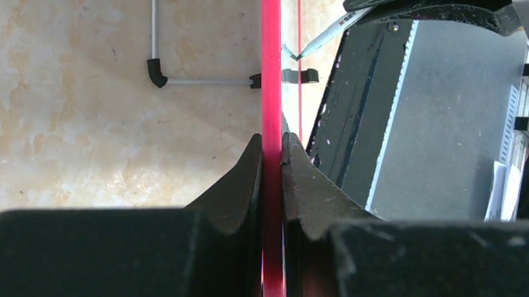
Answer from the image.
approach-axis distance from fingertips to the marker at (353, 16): 15.6 cm.
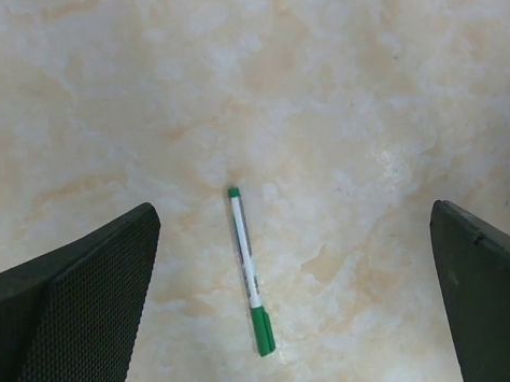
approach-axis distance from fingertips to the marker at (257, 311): 6.8 cm.
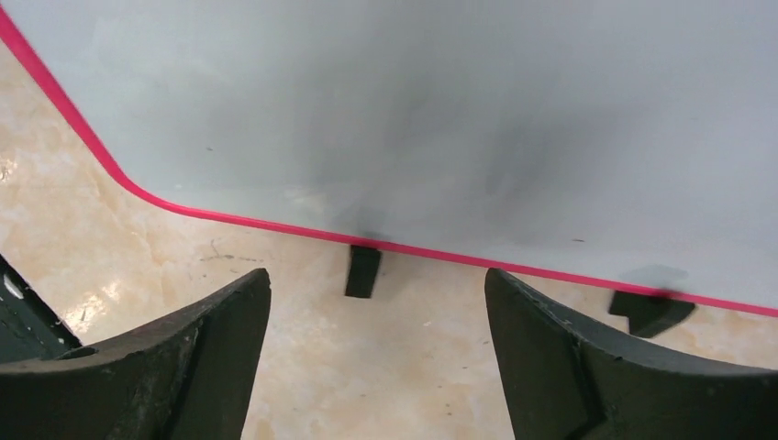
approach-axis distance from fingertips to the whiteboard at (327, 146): 7.6 cm.
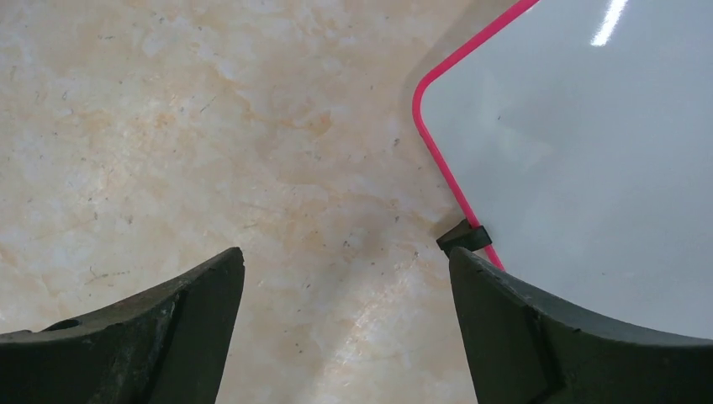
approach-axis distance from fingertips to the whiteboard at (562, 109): 7.9 cm.
